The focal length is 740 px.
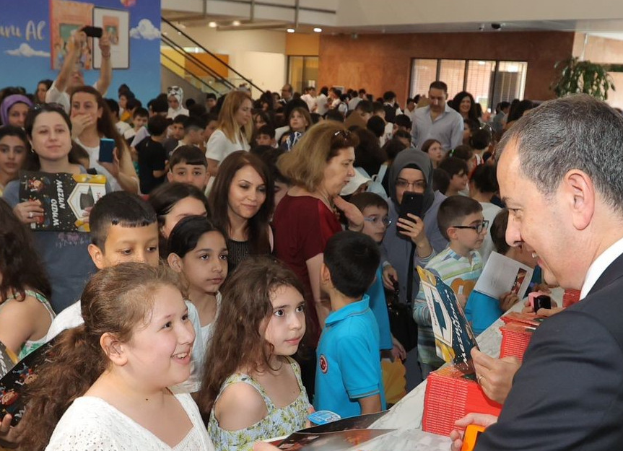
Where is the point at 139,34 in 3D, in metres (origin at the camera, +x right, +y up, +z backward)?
(-2.30, 2.51, -10.15)

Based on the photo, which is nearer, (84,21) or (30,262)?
(30,262)

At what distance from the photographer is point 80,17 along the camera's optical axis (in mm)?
9394

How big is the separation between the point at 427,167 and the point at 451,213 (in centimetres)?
177

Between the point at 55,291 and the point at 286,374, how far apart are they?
4.88 feet

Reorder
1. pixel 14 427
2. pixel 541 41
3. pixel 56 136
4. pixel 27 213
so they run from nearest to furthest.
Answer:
pixel 14 427 < pixel 27 213 < pixel 56 136 < pixel 541 41

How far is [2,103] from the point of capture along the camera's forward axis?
240 inches

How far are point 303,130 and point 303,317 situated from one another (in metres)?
6.21

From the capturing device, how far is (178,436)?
1.77 metres

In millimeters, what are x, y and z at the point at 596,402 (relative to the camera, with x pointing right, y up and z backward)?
(418, -261, -1082)

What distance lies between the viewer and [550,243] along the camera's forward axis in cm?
132

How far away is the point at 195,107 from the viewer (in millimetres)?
9083

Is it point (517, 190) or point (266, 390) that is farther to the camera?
point (266, 390)

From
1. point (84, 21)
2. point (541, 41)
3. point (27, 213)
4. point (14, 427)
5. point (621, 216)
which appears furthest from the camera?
point (541, 41)

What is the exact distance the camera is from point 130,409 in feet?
5.46

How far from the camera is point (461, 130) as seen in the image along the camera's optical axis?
31.6 ft

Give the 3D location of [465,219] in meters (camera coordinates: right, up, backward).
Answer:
(0.81, 0.02, -3.93)

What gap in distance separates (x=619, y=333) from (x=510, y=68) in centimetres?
1647

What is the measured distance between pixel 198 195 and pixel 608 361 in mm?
2742

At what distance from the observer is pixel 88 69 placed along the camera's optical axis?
9.52 m

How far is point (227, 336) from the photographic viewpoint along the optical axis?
7.89 ft

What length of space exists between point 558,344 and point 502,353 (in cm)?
143

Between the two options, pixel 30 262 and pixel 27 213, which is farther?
pixel 27 213
